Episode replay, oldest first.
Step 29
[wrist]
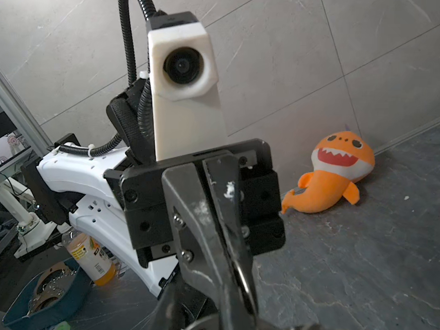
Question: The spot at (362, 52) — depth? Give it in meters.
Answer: 0.678 meters from the camera.

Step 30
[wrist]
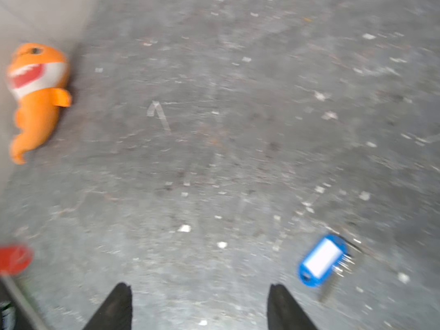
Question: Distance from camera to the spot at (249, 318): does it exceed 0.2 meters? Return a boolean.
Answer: true

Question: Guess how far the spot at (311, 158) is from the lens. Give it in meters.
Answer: Somewhere near 0.285 meters.

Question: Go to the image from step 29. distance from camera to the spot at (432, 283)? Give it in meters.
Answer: I'd estimate 0.436 meters.

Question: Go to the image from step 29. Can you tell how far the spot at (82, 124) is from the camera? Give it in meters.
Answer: It's roughly 0.664 meters from the lens.

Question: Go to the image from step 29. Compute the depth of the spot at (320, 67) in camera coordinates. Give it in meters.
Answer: Estimated at 0.681 meters.

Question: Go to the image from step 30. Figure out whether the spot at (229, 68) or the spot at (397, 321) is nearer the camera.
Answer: It looks like the spot at (397, 321) is nearer.

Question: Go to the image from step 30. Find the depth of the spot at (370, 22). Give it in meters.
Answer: Looks like 0.296 meters.

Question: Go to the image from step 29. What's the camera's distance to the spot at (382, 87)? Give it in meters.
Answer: Roughly 0.720 meters from the viewpoint.

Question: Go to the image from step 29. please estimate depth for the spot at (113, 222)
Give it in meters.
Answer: Roughly 0.462 meters.

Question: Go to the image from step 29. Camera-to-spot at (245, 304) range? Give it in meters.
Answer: The depth is 0.107 meters.

